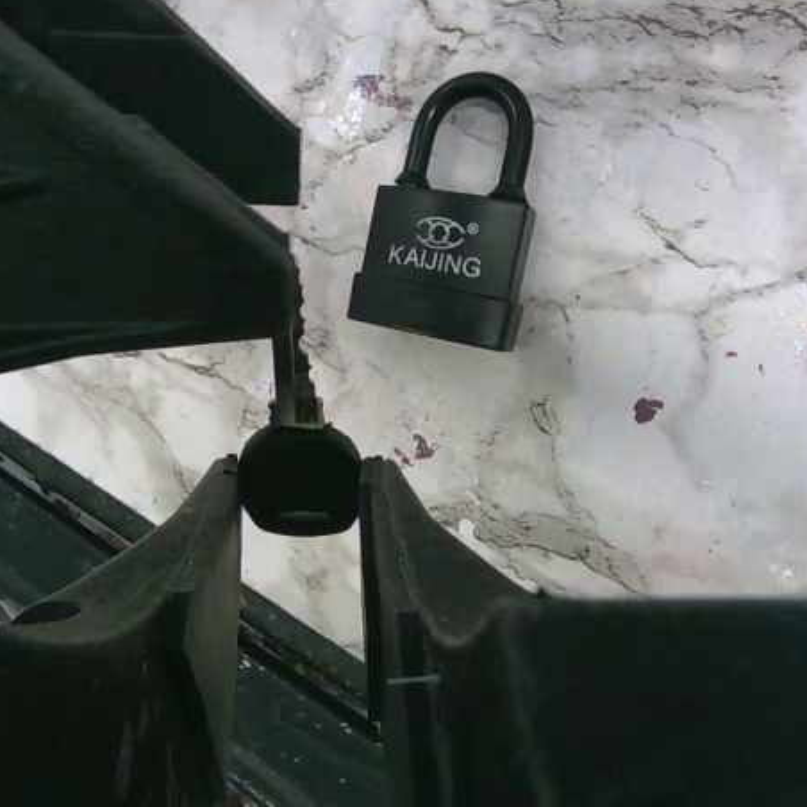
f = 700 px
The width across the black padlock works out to 2.0 in.
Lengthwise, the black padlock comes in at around 3.5 in.
